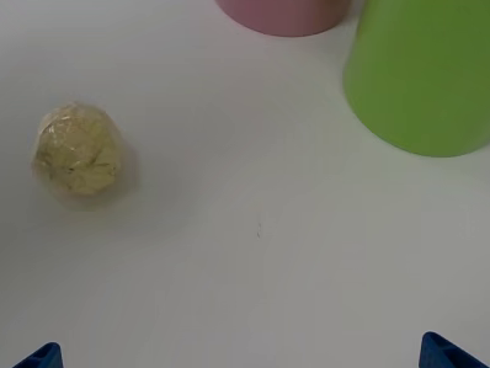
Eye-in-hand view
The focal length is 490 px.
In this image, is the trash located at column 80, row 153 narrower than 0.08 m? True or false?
True.
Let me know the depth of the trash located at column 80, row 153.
Estimated at 329 mm.
